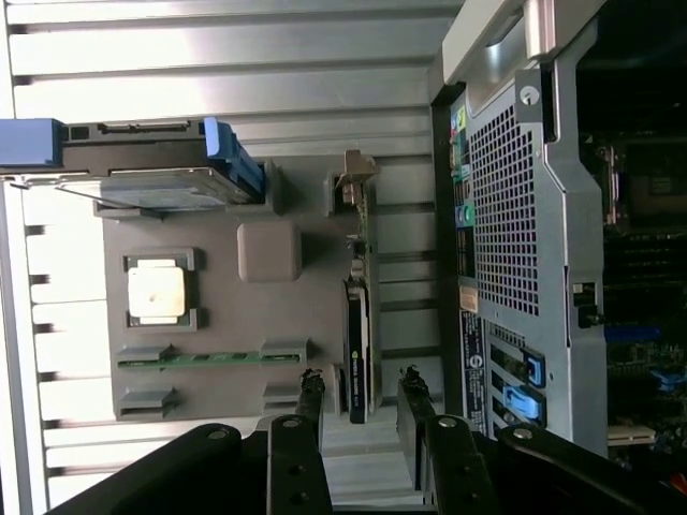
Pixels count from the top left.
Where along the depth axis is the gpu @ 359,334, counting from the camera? 26.7 cm
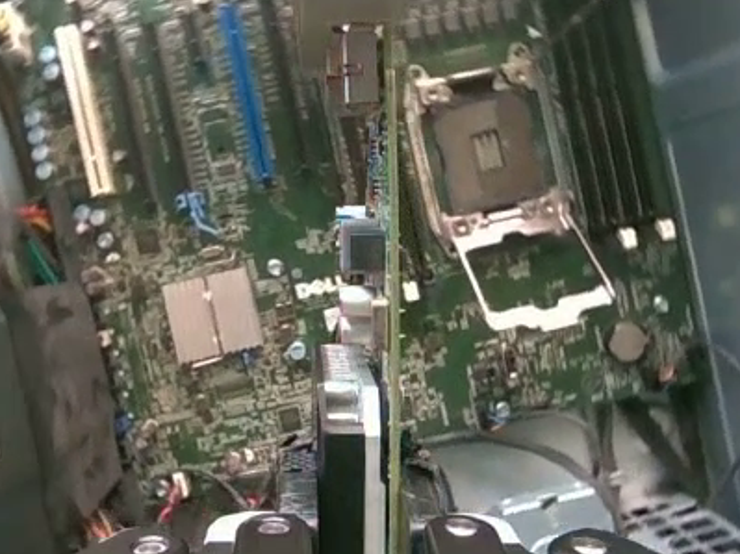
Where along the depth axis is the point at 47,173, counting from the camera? 35.5 cm
